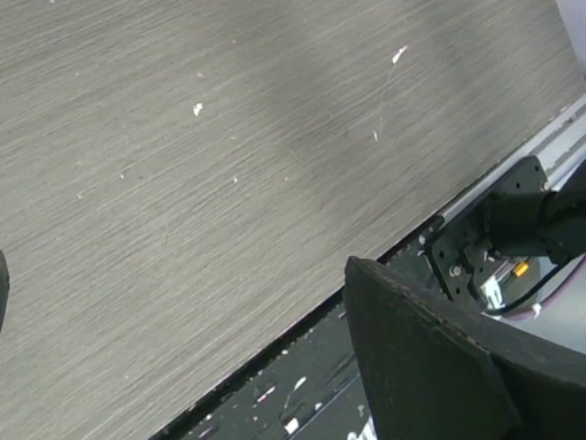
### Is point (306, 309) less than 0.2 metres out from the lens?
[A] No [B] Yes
A

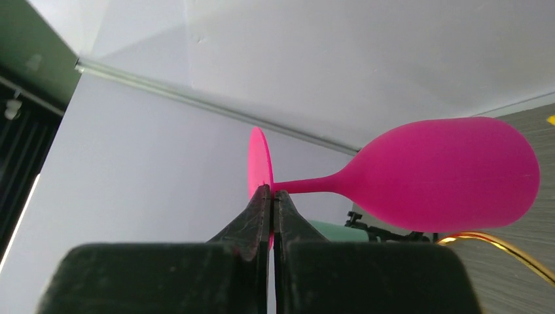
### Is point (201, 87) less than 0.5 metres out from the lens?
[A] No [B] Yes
A

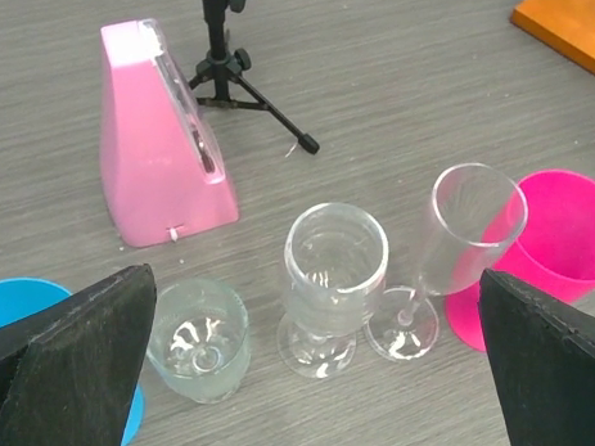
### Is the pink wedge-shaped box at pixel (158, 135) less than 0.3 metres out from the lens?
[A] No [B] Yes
A

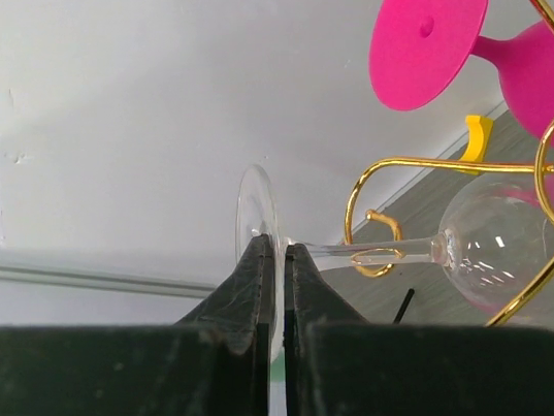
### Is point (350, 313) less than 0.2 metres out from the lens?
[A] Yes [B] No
A

